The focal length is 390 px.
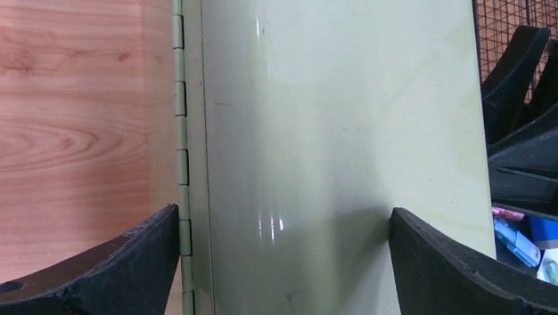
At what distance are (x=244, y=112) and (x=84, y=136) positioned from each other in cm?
19.3

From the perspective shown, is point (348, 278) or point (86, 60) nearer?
point (348, 278)

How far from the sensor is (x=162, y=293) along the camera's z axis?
0.404 ft

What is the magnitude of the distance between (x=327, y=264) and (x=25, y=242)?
0.733ft

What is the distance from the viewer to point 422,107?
16.1 cm

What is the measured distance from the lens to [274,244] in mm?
130

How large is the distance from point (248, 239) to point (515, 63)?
0.710 ft

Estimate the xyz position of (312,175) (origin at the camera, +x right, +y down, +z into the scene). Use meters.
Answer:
(0.012, 0.007, 0.137)

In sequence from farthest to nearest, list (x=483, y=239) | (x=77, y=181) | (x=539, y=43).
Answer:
(x=77, y=181) > (x=539, y=43) > (x=483, y=239)

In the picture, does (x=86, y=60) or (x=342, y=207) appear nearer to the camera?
(x=342, y=207)

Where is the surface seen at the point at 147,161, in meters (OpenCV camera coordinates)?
(-0.099, 0.003, 0.293)

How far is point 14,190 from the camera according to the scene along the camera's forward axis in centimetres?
25.7

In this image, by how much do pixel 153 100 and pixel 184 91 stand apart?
0.551 ft

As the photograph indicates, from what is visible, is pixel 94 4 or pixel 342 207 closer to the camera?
pixel 342 207

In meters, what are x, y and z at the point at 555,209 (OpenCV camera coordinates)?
(0.163, 0.031, 0.220)

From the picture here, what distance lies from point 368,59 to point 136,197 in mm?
207

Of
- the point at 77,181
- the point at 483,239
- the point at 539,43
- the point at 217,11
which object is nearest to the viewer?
the point at 217,11

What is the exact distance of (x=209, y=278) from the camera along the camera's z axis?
13.1 cm

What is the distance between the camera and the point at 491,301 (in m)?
0.073

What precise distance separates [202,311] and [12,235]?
193 millimetres

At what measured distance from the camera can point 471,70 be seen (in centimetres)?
17.4

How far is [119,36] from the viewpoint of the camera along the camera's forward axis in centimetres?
29.5

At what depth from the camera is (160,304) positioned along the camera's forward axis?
12.1 cm
